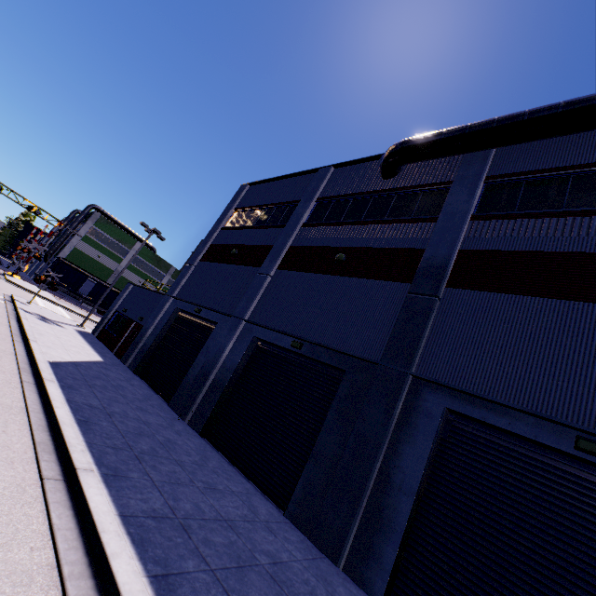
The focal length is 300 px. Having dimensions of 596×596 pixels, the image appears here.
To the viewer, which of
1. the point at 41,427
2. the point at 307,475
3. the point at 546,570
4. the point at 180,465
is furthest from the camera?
the point at 307,475

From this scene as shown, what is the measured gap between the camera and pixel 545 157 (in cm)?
977

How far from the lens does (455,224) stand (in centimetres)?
1006

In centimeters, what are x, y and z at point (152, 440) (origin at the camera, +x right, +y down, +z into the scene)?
(-421, 410, 860)

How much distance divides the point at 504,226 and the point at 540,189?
1723 mm

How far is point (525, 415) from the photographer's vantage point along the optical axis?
21.7 ft

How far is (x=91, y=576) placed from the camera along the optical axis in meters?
3.74

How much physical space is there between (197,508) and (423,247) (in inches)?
394

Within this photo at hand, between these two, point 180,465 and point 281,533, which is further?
point 180,465

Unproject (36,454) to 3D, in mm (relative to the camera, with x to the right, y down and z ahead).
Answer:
(-4910, 2950, 5602)

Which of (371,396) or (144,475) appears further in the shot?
(371,396)

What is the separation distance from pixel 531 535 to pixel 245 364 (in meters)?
10.0

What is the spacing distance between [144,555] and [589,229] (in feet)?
39.0

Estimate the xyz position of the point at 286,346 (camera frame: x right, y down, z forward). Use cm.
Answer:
(-46, 192, 1170)

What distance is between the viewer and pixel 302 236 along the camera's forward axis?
15125 mm

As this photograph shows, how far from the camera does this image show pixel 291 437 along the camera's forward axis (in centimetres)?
988

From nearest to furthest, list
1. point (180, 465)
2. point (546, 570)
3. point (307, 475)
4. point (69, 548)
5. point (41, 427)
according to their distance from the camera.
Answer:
point (69, 548) < point (546, 570) < point (41, 427) < point (180, 465) < point (307, 475)

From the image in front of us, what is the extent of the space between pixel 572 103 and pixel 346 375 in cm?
1041

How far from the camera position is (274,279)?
1448 centimetres

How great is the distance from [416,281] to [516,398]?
165 inches

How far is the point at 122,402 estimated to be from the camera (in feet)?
34.6

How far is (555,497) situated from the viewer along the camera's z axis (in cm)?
596

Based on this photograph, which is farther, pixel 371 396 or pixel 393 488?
pixel 371 396
